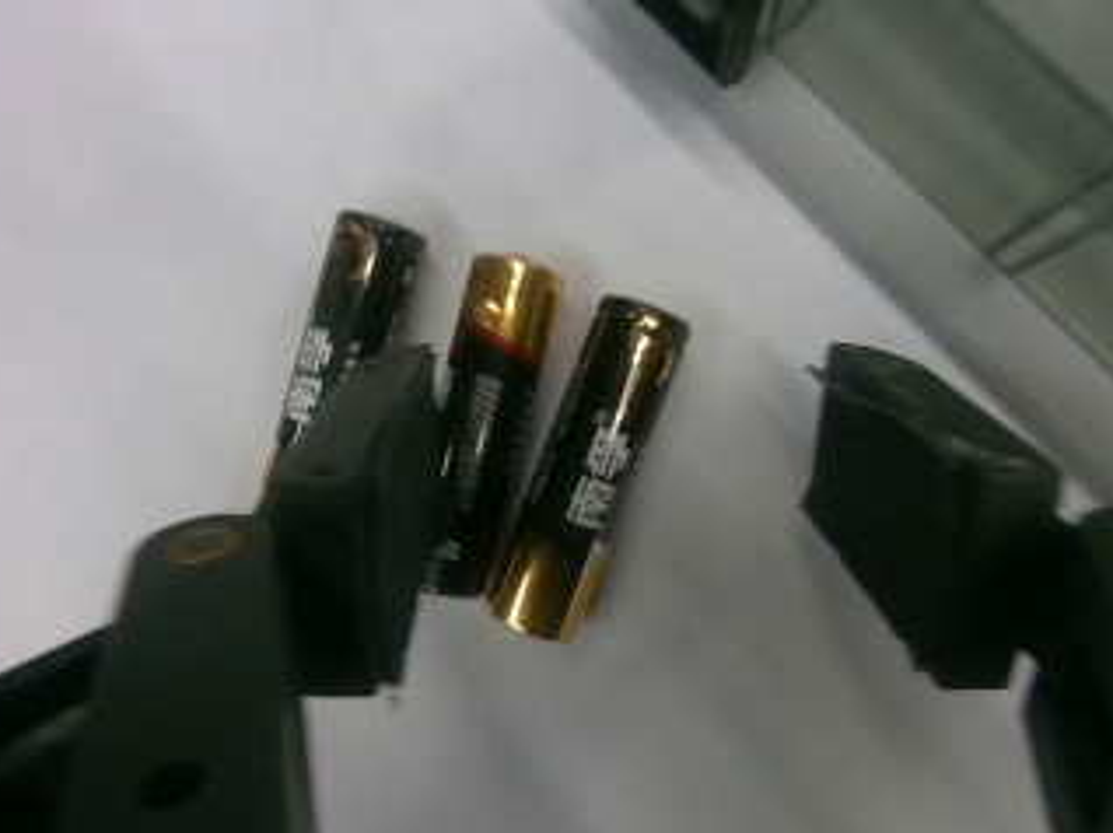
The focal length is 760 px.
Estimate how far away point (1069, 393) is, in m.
0.110
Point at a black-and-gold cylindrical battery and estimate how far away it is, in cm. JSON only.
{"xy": [551, 561], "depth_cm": 10.9}
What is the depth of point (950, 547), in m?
0.069
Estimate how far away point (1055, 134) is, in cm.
7.6
